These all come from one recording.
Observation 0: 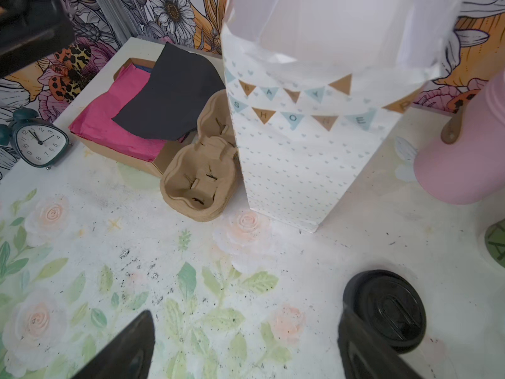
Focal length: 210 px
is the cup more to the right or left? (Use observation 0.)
right
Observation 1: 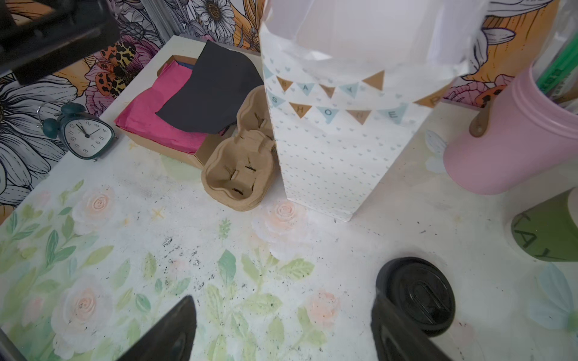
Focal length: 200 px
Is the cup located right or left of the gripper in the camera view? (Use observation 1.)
right
